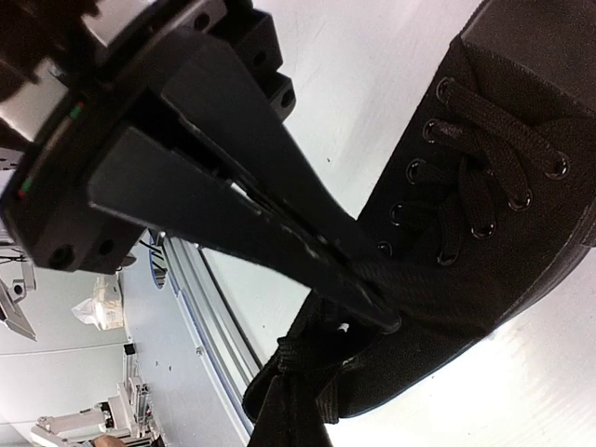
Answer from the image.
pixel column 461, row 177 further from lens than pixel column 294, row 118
no
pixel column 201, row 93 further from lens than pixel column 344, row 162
no
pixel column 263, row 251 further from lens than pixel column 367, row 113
no
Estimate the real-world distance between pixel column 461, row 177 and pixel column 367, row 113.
10.2 cm
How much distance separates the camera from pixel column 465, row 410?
13.0 cm
